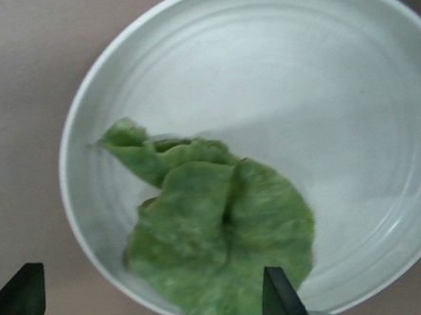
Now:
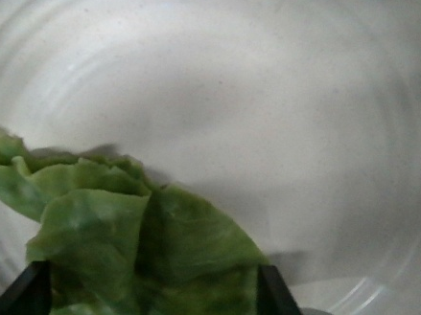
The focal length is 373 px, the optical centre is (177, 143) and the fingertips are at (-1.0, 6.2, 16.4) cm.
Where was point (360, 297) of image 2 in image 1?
[382, 229]
